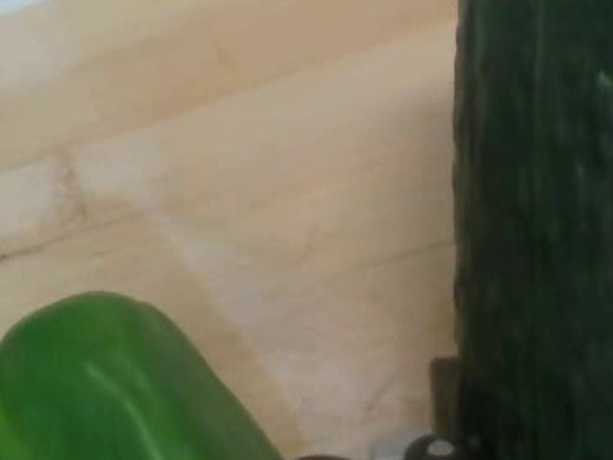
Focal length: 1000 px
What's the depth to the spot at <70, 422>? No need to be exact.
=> around 0.22 m
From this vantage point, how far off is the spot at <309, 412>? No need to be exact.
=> around 0.27 m
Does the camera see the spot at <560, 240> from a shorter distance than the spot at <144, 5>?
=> yes
